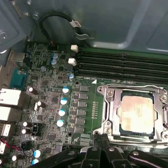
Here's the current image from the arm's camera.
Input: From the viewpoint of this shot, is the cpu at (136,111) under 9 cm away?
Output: No
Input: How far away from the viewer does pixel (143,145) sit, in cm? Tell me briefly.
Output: The depth of pixel (143,145) is 15.9 cm.
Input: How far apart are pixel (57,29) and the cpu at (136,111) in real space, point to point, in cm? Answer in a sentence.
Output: The vector from pixel (57,29) to the cpu at (136,111) has a length of 14.2 cm.
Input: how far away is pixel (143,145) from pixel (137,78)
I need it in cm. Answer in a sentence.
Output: A straight line from pixel (137,78) to pixel (143,145) would be 8.5 cm long.
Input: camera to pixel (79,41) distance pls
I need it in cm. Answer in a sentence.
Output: From the look of it, pixel (79,41) is 19.8 cm from the camera.
